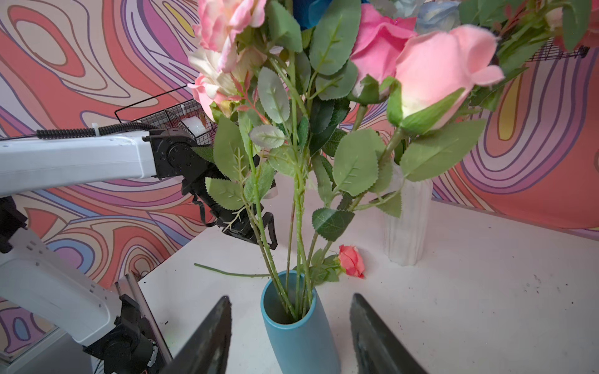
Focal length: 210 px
Is the white vase at column 406, row 229 right of the gripper or left of it?
Answer: right
distance gripper fingertips→the pink rose at column 350, row 259? No need to be exact. Spell it out.
Answer: forty-five centimetres
Could you estimate how far the white vase at column 406, row 229 is from the camera? No need to be exact. Spell it out.
Answer: forty-four centimetres
